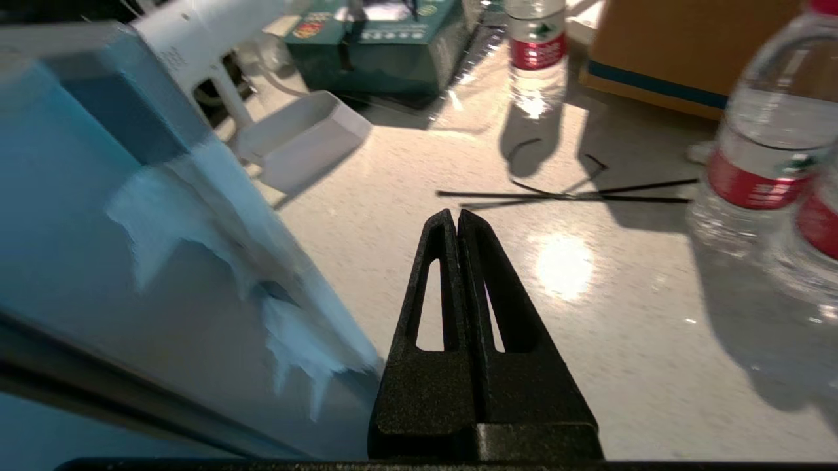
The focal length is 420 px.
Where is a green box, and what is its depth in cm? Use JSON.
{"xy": [397, 57], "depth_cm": 54.0}
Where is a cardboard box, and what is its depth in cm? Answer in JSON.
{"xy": [673, 48], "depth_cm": 38.6}
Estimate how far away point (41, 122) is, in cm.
8.1
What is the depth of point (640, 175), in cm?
41.9
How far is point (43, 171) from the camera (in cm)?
8.3
